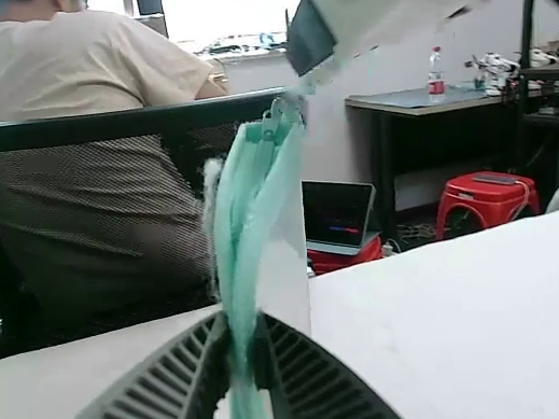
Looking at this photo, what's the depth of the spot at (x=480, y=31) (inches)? 103.7
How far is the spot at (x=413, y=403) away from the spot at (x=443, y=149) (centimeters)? 228.6
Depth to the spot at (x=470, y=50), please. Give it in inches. 104.3
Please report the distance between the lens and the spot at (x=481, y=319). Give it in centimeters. 39.0
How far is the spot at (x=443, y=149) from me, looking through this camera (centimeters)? 244.7
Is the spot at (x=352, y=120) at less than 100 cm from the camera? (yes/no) No.
